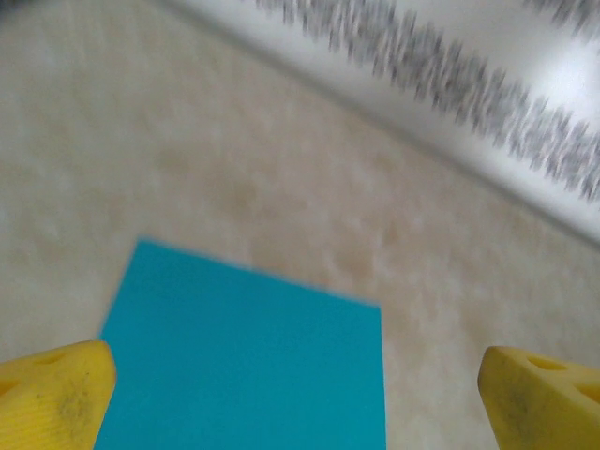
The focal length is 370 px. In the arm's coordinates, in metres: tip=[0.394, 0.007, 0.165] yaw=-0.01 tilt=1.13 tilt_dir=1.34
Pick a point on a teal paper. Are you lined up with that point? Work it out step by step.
Teal paper: pixel (236, 358)
Where the gripper would land if lowered straight down: (182, 430)
Gap right in the image ≈ 0.027 m
Gap up in the image ≈ 0.043 m
Image right, in the arm's axes = (cos(yaw), sin(yaw)) = (cos(-0.01), sin(-0.01)) = (1.000, -0.010)
Image up, in the arm's axes = (-sin(yaw), cos(yaw)) = (0.010, 1.000)
Move = gap right · image right + gap up · image up = 0.027 · (1.000, -0.010) + 0.043 · (0.010, 1.000) = (0.027, 0.043) m
New position = tip + move = (0.394, 0.007) + (0.027, 0.043) = (0.421, 0.050) m
Length of the move = √(0.027² + 0.043²) = 0.051 m
Lined up (within 0.02 m)? 0.051 ≥ 0.02, so no
